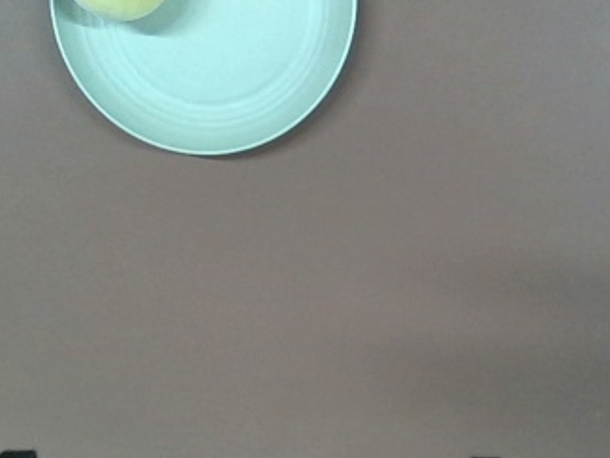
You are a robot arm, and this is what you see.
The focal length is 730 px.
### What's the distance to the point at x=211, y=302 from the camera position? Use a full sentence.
The distance between the lens and the point at x=211, y=302 is 602 mm.

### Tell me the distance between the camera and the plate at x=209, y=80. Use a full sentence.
Measured from the camera, the plate at x=209, y=80 is 558 mm away.

